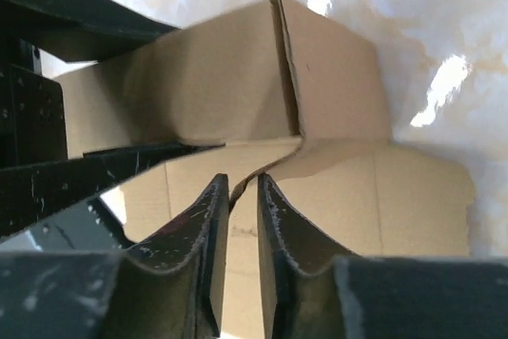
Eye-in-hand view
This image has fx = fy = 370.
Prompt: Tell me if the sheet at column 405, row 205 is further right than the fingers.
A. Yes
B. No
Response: A

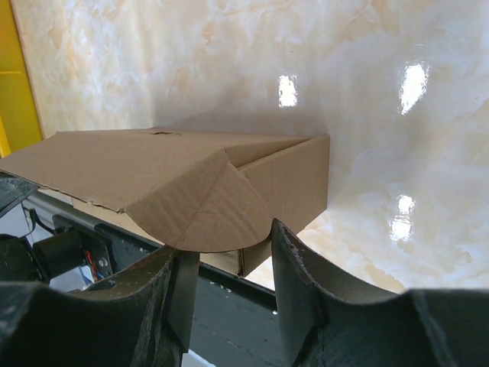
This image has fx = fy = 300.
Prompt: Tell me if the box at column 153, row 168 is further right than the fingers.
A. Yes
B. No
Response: B

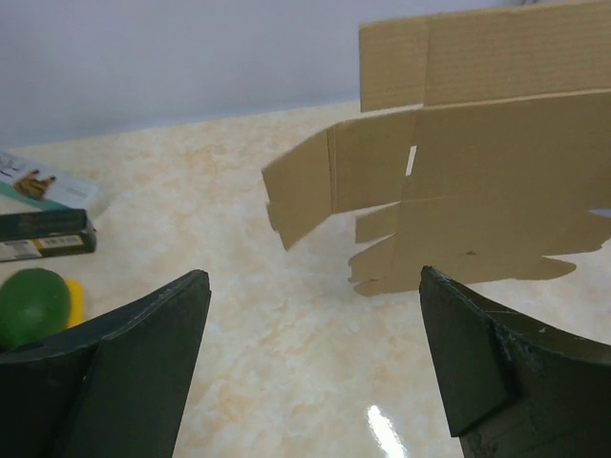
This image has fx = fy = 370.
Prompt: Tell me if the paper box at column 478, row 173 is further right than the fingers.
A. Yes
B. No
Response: A

